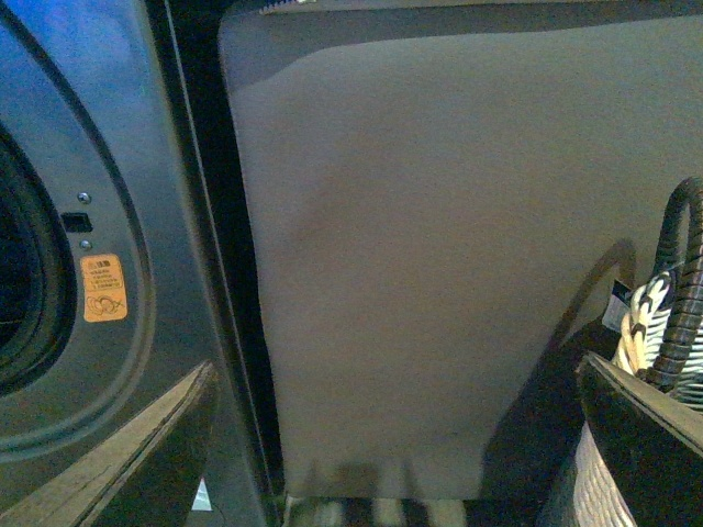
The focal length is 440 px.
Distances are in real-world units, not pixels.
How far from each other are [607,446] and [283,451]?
1.500 feet

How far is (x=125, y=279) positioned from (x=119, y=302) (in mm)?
25

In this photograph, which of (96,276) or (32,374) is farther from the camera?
(32,374)

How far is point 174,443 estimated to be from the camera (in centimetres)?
8.7

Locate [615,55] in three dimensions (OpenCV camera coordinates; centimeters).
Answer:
(16.1, -13.0, 26.4)

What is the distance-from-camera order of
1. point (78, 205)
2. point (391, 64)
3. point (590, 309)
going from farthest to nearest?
point (590, 309), point (78, 205), point (391, 64)

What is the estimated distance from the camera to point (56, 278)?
0.344m

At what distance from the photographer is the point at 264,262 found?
14.01 inches

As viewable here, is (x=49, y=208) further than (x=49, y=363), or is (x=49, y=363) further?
(x=49, y=363)

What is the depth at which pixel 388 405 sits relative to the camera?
436 mm

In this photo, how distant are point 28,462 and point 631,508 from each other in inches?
21.45

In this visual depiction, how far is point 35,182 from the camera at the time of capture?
30.8 centimetres

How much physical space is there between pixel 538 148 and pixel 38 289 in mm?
397

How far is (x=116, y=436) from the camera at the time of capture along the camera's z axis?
6.9 cm

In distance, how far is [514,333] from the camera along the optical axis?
379 millimetres

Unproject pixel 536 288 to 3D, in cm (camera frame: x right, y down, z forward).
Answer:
(14.9, 1.6, 35.3)

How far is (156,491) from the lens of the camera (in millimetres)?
82

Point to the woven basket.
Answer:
(659, 329)
